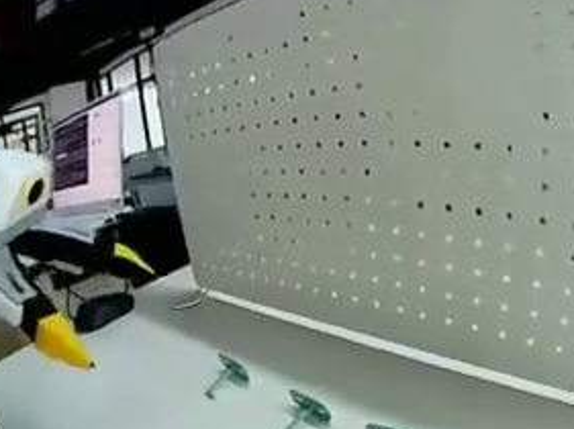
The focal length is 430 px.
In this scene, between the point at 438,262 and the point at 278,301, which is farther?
the point at 278,301

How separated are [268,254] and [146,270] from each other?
0.153 metres

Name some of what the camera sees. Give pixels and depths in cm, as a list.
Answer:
- pegboard (544, 164): 26.9 cm
- monitor (82, 156): 89.4 cm

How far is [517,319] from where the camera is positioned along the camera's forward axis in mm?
307

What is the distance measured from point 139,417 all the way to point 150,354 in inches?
4.85

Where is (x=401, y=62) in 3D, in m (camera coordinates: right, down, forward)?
(0.088, -0.127, 0.328)

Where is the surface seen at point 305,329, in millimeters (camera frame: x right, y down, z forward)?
(21, 132, 481)

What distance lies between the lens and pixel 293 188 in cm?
44.6

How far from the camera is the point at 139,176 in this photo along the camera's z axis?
3328 mm

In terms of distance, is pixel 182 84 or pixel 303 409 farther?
pixel 182 84

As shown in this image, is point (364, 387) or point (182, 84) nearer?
point (364, 387)

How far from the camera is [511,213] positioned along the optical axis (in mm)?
297

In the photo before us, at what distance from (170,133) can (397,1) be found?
0.362m

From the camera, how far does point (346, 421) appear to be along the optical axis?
0.317 m

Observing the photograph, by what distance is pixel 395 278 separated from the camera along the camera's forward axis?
387 mm

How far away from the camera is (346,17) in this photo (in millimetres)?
350

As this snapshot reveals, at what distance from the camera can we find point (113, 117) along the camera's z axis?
2.704ft

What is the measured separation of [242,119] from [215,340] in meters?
0.255
